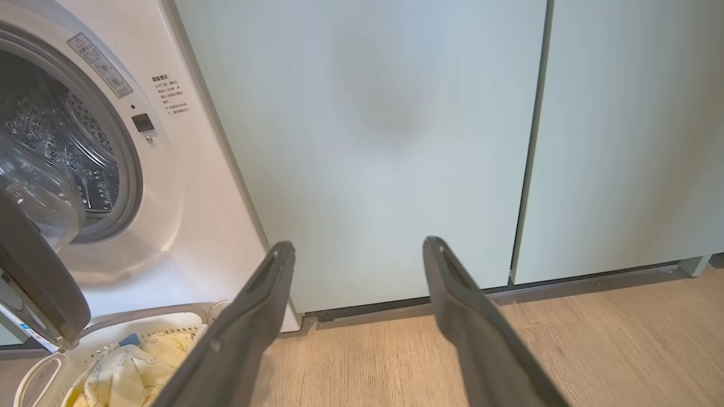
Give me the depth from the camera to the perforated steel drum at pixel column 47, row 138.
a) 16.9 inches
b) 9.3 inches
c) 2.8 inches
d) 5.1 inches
a)
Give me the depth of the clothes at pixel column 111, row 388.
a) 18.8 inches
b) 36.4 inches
a)
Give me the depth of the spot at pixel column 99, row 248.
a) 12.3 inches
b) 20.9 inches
b)
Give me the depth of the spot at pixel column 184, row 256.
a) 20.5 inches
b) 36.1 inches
a)
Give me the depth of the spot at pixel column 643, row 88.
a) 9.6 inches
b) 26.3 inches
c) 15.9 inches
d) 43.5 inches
c)
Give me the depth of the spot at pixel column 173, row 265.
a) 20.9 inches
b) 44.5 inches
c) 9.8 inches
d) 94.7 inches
a)
